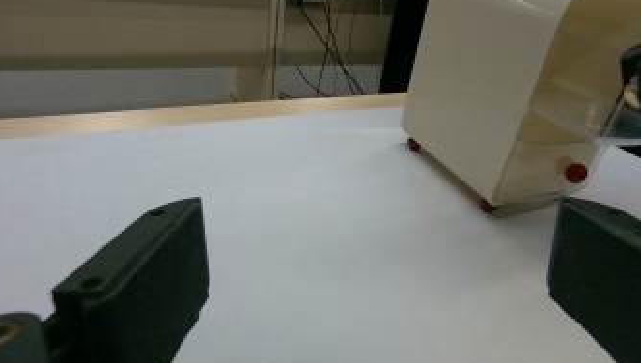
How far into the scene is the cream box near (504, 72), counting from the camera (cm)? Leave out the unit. 32.5
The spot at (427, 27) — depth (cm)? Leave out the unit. 40.5
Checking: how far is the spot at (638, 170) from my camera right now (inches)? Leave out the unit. 19.9
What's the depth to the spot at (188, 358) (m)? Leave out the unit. 0.227
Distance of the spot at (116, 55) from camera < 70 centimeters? No
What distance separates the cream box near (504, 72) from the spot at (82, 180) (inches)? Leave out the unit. 13.9
